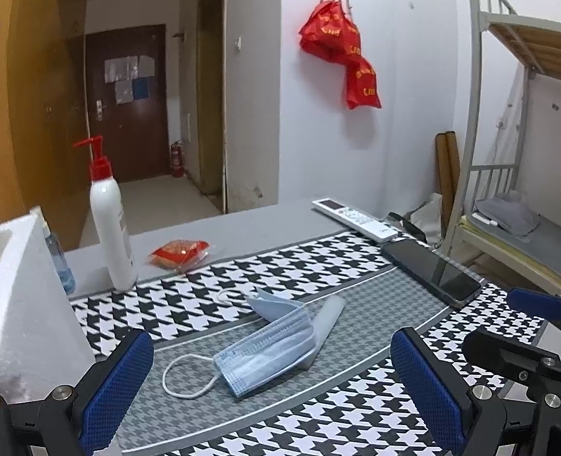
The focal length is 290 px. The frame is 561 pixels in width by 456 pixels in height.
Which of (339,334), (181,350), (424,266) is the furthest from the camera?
(424,266)

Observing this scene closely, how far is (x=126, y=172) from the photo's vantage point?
3373mm

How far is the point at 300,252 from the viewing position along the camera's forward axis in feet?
1.457

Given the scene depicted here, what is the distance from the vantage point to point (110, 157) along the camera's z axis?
3198 mm

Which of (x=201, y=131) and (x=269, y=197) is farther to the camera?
(x=201, y=131)

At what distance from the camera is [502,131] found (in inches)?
63.85

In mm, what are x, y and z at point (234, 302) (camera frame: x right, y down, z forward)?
(-55, 87, 337)

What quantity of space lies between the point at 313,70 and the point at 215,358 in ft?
4.623

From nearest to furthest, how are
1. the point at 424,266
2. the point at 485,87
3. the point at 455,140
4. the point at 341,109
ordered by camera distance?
the point at 424,266, the point at 341,109, the point at 485,87, the point at 455,140

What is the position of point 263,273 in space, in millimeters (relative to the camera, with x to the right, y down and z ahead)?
(-22, 62, 394)

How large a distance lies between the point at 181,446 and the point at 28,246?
183mm

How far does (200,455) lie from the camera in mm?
165

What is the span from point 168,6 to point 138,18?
41.0 cm

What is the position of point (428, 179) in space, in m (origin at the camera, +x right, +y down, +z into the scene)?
(1.159, -0.393, 2.063)

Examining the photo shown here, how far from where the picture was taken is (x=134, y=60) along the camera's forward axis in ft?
9.383

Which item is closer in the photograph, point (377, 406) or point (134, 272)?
point (377, 406)

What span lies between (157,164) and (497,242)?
370.4 centimetres

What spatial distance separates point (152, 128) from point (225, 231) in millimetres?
3471

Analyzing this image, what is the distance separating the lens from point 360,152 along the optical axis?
5.341ft

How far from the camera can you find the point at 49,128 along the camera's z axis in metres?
1.396

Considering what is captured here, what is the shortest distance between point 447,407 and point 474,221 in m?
1.512

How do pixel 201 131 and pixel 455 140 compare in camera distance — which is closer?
pixel 455 140

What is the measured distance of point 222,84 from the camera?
6.234 ft
